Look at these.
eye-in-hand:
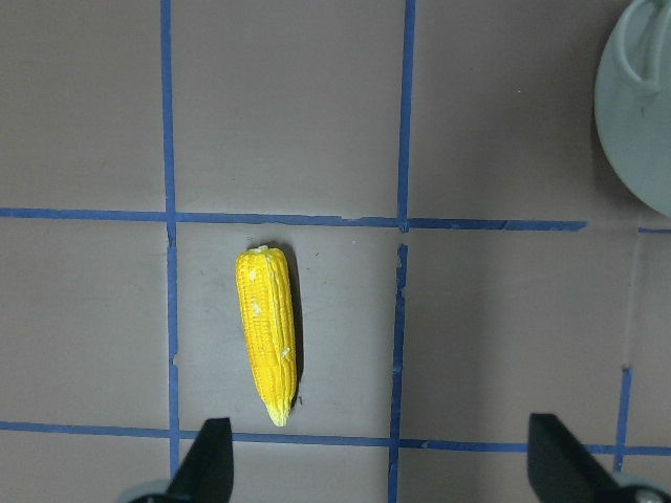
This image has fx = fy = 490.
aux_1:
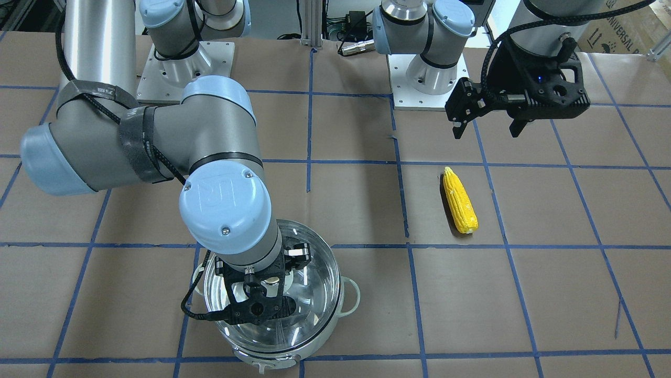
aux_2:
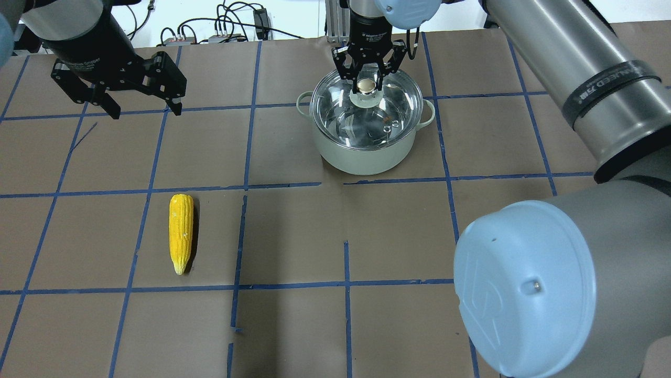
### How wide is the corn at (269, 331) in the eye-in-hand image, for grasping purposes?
0.05 m

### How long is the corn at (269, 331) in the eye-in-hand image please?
0.18 m

